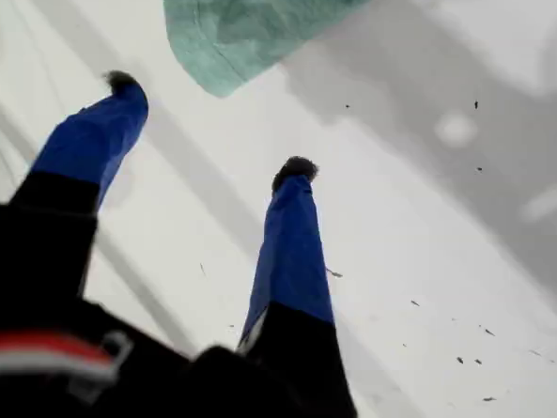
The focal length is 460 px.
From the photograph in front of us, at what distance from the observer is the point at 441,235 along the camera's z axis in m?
0.218

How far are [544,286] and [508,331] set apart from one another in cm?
3.5

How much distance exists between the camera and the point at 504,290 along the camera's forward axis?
0.215 meters

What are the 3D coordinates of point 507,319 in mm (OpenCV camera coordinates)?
(109, 53, 223)

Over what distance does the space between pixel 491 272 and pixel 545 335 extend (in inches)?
1.54

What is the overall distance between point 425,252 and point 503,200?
0.048m

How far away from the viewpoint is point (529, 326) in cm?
21.8

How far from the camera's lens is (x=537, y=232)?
0.631 feet

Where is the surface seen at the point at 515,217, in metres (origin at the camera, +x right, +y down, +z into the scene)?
(0.099, 0.004, 0.194)

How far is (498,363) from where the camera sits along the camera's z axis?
0.240 metres

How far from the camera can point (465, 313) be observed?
234mm

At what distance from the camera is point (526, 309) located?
0.702ft

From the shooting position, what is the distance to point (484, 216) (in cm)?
20.2

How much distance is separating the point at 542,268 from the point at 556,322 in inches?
1.18

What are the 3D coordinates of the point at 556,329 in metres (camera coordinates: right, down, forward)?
(0.125, 0.054, 0.211)

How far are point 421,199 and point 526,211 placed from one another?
43 mm

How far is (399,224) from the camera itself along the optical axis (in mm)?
227
